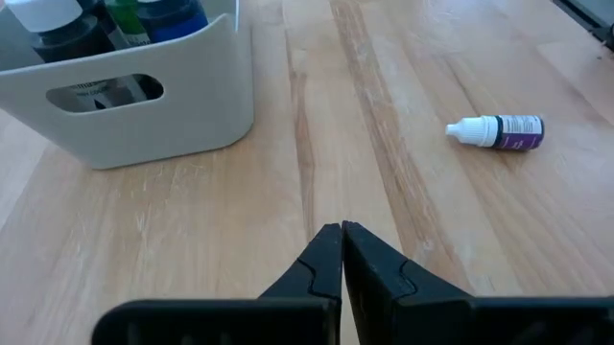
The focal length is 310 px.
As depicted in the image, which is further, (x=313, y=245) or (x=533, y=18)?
(x=533, y=18)

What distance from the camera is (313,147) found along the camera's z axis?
0.643 feet

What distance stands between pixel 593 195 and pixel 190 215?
0.212 m

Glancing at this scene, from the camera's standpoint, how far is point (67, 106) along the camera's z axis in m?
0.167

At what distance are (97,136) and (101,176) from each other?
38 millimetres

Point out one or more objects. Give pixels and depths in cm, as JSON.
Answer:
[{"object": "table", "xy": [499, 129], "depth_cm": 16.7}]

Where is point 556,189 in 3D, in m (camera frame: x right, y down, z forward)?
(0.128, 0.007, 0.159)

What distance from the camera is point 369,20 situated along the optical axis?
0.279 meters

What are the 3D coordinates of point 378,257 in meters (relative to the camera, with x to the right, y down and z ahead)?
(0.017, 0.020, 0.077)

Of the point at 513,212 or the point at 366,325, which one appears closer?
the point at 366,325

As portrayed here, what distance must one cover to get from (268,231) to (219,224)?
29mm

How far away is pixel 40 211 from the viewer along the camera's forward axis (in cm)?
19.3

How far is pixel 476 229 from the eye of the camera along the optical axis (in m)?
0.151

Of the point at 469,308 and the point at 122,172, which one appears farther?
the point at 122,172

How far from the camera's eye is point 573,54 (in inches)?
8.64

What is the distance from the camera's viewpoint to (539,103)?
0.195 metres

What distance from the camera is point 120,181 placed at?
0.654 feet

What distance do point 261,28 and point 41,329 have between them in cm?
27.2
